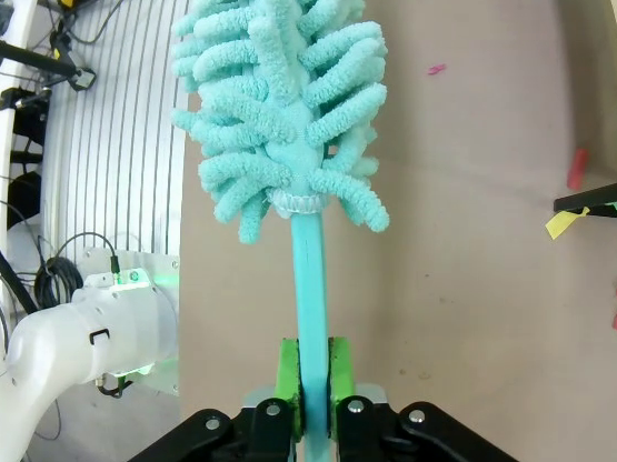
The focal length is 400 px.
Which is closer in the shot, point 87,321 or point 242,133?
point 242,133

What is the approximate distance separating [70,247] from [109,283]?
6.49 inches

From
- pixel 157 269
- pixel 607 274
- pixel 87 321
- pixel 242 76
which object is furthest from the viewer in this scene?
pixel 157 269

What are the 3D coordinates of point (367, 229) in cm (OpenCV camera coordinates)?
(5.6, -0.2, 37.8)

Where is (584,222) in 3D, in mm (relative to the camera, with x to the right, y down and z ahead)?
(256, -10, 311)

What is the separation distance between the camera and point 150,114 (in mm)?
634

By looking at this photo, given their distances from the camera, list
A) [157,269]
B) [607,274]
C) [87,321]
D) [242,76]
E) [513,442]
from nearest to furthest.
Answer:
[242,76] < [607,274] < [513,442] < [87,321] < [157,269]

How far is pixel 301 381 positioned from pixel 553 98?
0.352m

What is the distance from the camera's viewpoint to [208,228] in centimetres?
43.3

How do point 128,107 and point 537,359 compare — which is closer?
point 537,359

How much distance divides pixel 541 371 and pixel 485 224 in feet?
0.505

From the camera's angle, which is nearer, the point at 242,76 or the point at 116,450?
the point at 242,76

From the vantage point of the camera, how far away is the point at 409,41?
0.360 metres

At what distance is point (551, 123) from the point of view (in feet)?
1.046

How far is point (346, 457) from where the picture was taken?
8.4cm

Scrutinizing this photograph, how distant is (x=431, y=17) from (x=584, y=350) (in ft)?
1.176

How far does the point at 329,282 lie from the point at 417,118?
0.180m

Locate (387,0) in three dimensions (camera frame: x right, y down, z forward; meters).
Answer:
(0.084, -0.240, 0.365)

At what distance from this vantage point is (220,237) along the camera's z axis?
42.9cm

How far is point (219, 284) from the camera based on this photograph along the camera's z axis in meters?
0.430

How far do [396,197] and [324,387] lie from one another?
0.272 metres

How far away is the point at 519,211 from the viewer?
13.06 inches

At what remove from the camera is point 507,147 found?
0.334m
